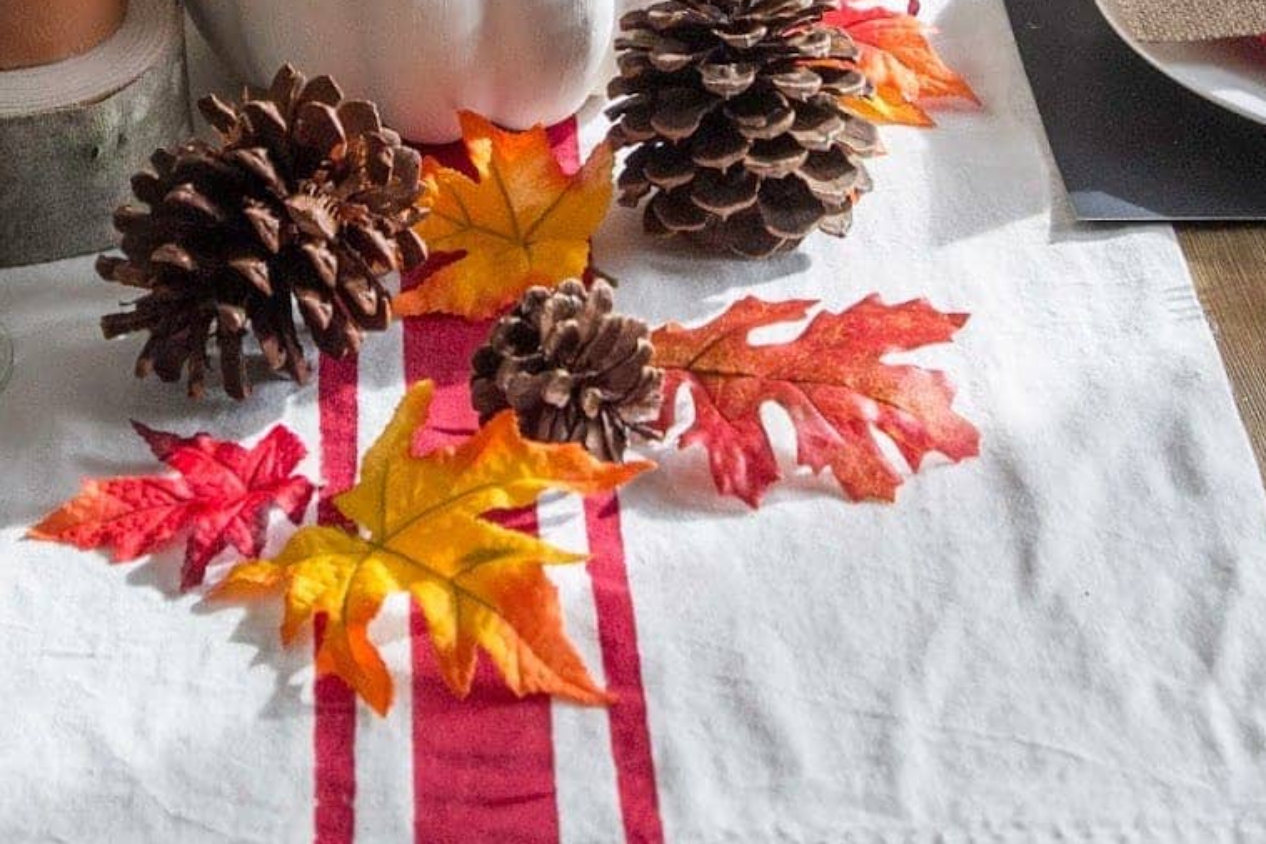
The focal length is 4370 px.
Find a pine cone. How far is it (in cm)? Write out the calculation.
Position in the image: (266, 234)
Opposite edges: (139, 354), (389, 127)
Size in the image = sqrt((389 - 139)^2 + (354 - 127)^2) = 338 px
Real size ≈ 9.1 cm
Depth = focal length * real size / size in the image = 4370 * 9.1 / 338 = 117.7 cm
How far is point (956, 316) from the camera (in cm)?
118.6
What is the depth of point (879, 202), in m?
1.25
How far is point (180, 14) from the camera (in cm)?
128.6
